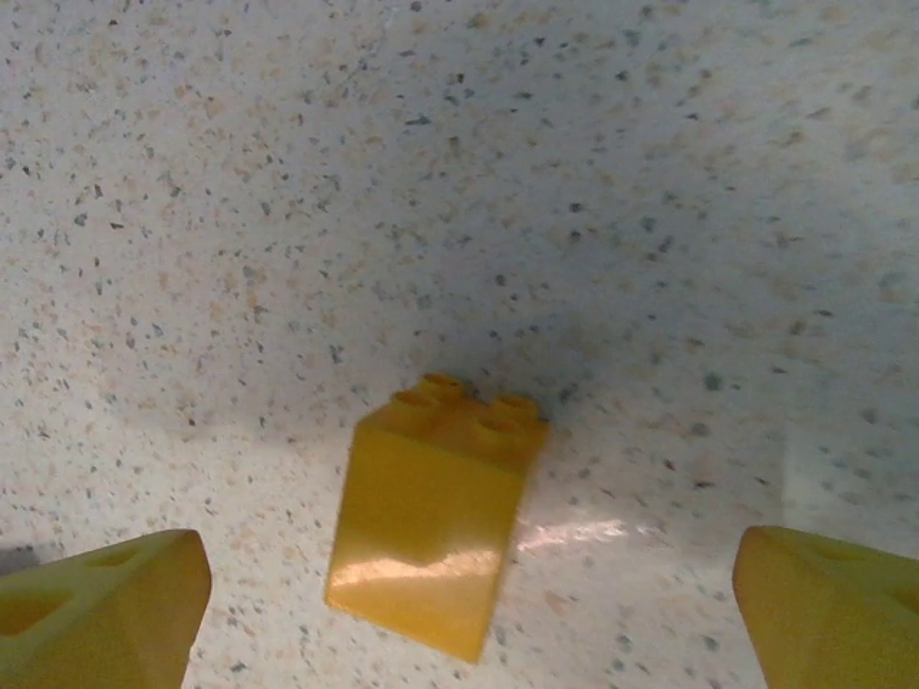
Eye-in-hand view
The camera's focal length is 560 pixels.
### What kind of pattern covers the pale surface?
Grey and tan speckles

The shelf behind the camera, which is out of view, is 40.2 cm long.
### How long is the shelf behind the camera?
The shelf behind the camera is 40.2 cm long.

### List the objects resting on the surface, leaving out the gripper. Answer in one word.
Brick

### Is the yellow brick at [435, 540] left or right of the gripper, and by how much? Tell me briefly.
Maybe 6mm to the left.

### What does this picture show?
A yellow toy building block with round studs on one end sits on a pale speckled surface between two yellow gripper fingers.

